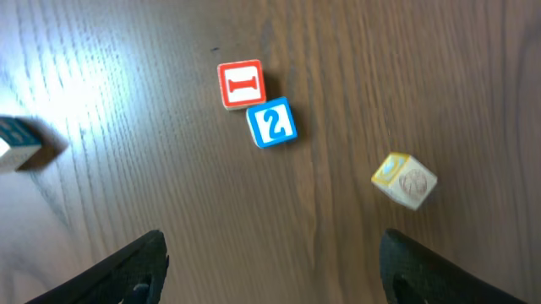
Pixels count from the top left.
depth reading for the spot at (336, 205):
23 cm
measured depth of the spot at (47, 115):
21 cm
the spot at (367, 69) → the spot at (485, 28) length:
11 cm
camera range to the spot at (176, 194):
22 cm
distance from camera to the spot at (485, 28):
24 cm
